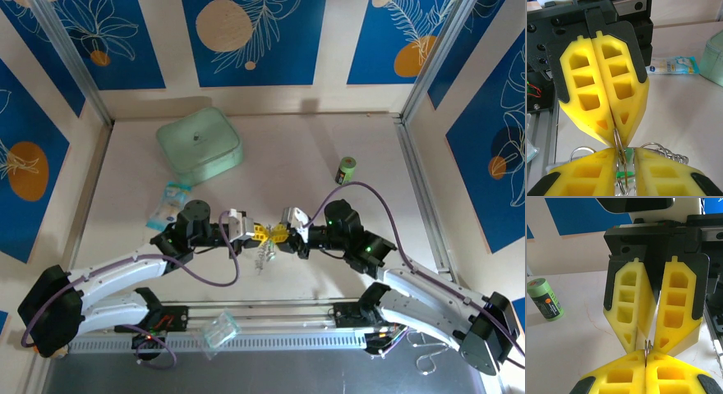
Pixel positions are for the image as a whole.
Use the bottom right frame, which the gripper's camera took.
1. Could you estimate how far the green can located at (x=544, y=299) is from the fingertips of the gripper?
Approx. 0.39 m
